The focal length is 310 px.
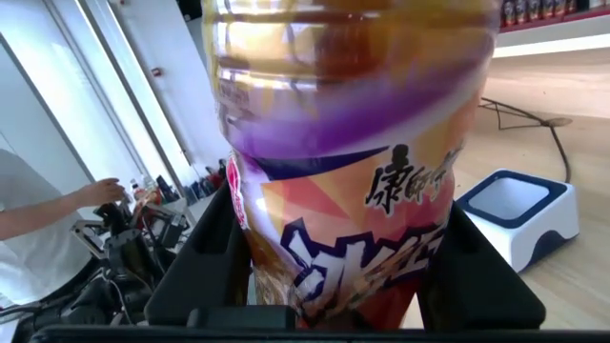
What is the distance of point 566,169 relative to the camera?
1.548 ft

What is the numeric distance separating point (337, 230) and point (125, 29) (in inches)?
131.52

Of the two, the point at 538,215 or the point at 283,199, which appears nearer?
the point at 283,199

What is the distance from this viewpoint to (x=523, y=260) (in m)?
0.331

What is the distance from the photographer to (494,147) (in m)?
0.614

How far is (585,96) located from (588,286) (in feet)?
1.489

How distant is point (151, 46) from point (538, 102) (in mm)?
3043

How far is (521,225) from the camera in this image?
32.3 cm

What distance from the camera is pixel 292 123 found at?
0.190ft

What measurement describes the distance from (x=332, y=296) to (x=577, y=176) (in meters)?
0.546

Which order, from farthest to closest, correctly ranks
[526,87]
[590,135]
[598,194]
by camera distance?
[526,87], [590,135], [598,194]

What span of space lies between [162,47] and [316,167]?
3308mm

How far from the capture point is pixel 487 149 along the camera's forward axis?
61.6 cm

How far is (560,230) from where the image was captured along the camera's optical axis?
34.4 cm

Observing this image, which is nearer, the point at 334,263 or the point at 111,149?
the point at 334,263

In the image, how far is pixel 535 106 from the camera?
0.682 metres

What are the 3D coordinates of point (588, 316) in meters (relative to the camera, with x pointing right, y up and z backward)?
(0.262, -0.133, -0.281)

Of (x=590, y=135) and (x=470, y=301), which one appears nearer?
(x=470, y=301)

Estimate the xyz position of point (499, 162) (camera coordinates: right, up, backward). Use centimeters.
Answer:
(35.9, 1.7, -56.0)

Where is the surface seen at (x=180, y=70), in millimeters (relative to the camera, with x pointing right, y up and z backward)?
(-1174, 978, -2968)

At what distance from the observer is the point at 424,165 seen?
6.5 cm

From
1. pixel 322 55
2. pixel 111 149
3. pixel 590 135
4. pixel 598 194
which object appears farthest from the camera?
pixel 111 149
